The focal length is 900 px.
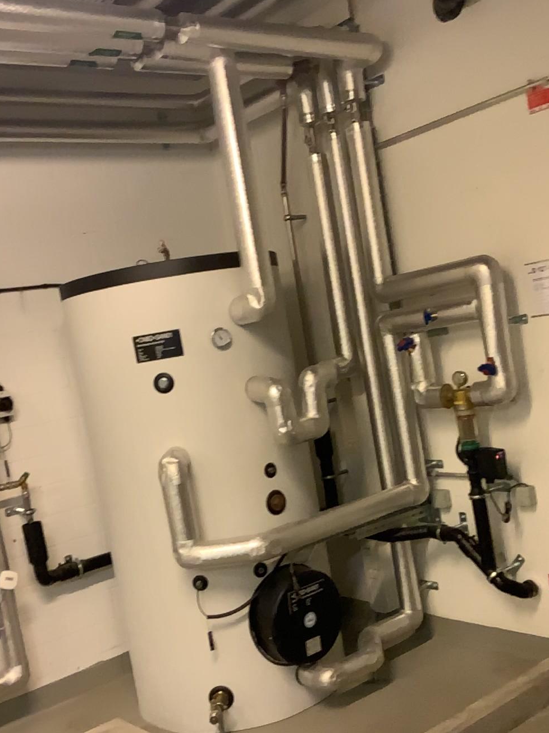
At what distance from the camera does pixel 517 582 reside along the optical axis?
12.8 feet

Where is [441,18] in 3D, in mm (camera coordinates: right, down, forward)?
(659, -1367, 3582)

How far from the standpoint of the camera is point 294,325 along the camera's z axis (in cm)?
457

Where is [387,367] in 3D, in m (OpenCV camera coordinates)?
(0.52, 0.01, 4.17)

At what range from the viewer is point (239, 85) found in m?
4.60

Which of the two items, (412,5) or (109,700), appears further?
(109,700)

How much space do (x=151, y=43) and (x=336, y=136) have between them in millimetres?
1088

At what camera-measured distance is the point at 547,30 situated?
3.36m

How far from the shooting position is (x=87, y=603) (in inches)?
177

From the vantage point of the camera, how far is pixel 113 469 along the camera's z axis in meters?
3.78

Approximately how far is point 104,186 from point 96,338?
132 cm

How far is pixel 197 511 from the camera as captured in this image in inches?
145

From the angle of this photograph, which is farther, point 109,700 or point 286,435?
point 109,700

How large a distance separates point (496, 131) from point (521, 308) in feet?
2.33

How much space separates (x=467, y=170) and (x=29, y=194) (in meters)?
2.13

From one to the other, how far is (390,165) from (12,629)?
2789 millimetres

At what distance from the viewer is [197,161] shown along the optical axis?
16.5ft

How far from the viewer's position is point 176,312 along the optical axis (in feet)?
12.0

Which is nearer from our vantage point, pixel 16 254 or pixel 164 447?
pixel 164 447

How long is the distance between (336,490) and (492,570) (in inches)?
35.0

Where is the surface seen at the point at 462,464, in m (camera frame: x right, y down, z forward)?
(0.83, 0.43, 3.93)
